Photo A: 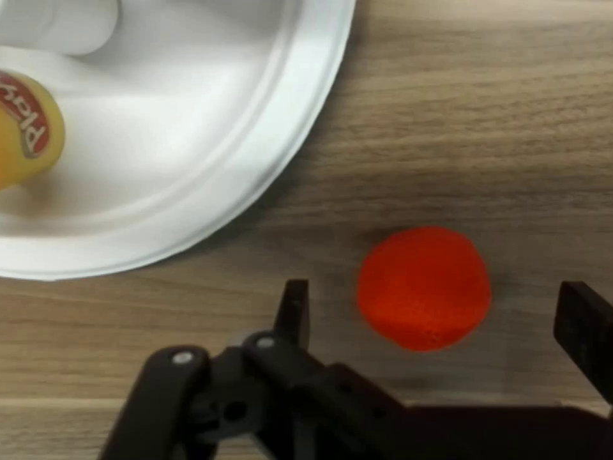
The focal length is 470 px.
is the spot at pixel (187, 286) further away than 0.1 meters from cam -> yes
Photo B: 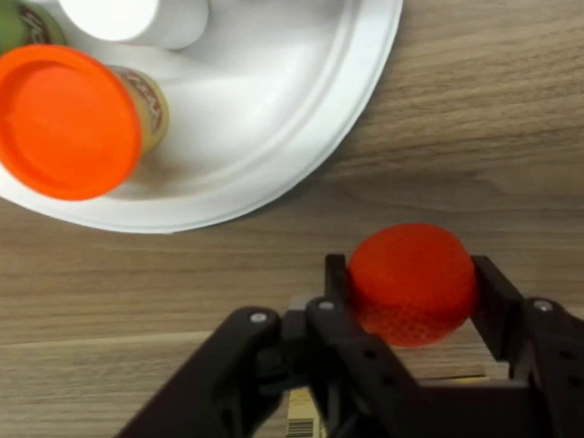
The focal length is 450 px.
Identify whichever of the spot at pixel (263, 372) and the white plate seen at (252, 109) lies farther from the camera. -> white plate seen at (252, 109)
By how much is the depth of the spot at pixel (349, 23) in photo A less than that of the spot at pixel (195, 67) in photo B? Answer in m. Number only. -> 0.055
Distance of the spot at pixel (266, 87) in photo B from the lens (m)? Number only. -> 0.196
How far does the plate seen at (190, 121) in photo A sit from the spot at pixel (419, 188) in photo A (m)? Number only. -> 0.086
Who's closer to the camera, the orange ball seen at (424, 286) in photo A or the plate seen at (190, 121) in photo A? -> orange ball
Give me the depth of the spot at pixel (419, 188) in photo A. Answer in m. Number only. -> 0.174
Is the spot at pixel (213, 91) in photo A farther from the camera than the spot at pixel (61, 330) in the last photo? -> no
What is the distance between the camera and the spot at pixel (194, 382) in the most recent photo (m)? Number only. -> 0.095
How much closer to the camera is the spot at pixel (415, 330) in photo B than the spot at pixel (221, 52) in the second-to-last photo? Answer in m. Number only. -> 0.023
